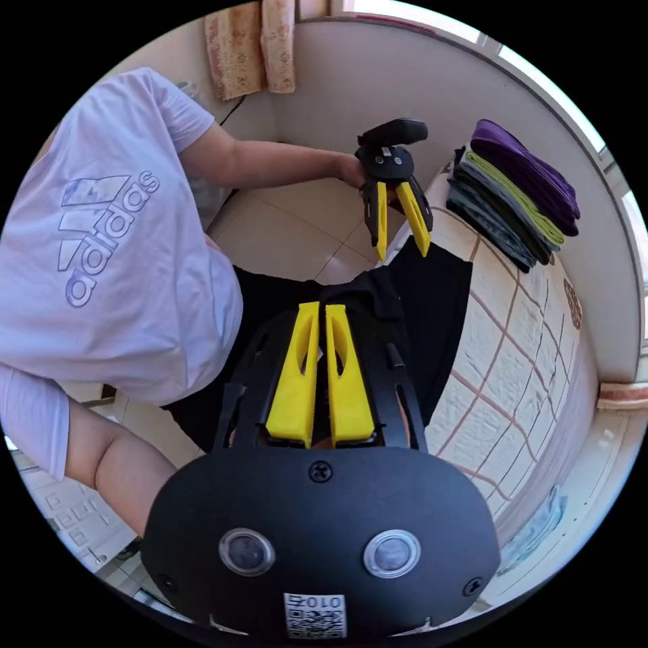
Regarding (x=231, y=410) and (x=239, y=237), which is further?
(x=239, y=237)

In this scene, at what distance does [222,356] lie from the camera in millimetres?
351

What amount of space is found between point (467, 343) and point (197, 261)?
548 millimetres

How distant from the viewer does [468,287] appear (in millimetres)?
369

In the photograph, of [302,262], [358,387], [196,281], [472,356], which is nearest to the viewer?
[358,387]

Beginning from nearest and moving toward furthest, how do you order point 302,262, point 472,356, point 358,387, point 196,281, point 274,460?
point 274,460 → point 358,387 → point 196,281 → point 472,356 → point 302,262

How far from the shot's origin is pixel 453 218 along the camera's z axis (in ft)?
1.319

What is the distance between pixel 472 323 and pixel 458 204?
318 millimetres

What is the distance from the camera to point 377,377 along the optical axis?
7.6 cm

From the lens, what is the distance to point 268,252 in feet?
3.252

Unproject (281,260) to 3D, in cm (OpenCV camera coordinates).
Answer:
(-24.7, -38.6, 98.6)

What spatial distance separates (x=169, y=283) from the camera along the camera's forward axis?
0.204m

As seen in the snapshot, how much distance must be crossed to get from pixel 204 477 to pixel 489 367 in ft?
1.770

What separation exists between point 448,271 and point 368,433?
45.6cm

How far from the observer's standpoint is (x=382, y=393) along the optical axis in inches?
2.80

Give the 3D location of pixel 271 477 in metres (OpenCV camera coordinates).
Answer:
(-0.016, 0.042, 0.043)

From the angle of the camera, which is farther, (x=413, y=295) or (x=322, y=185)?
(x=322, y=185)

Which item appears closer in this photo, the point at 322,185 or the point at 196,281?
the point at 196,281

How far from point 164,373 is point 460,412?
59.1 centimetres

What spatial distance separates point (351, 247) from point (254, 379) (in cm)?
107.1

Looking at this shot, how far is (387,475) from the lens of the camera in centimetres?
4.3

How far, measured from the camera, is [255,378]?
0.249ft

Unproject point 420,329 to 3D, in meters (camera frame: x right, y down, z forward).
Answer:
(0.197, -0.004, 0.364)
